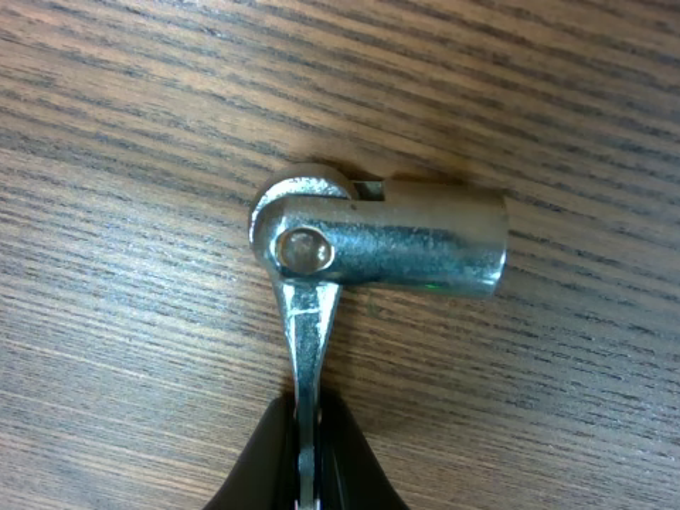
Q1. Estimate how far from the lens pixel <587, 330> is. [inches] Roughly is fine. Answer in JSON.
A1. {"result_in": 3}

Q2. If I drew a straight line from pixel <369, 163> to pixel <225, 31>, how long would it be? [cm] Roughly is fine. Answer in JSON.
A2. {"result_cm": 3}

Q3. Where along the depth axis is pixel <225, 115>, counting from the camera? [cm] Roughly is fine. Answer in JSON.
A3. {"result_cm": 7}

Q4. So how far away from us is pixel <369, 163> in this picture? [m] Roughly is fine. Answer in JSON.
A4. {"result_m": 0.07}

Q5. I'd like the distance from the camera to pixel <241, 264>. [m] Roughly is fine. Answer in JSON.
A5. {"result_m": 0.08}

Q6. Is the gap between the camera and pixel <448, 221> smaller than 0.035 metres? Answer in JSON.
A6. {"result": false}

